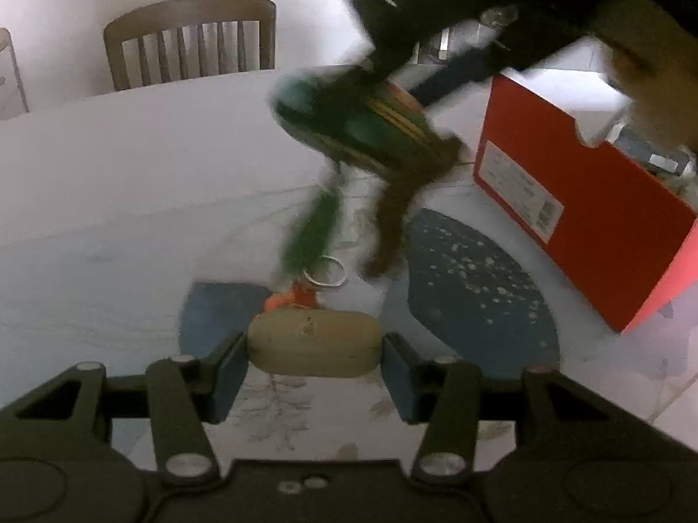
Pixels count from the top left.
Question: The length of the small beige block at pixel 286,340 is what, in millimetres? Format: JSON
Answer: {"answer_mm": 39}

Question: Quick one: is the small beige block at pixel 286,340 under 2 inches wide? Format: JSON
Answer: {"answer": true}

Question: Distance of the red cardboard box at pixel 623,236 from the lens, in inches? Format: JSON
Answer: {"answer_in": 8.6}

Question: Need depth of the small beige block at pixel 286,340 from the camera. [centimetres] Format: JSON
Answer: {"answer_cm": 12.0}

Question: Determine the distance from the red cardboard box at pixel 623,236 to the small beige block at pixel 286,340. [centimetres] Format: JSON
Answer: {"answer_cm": 22.6}

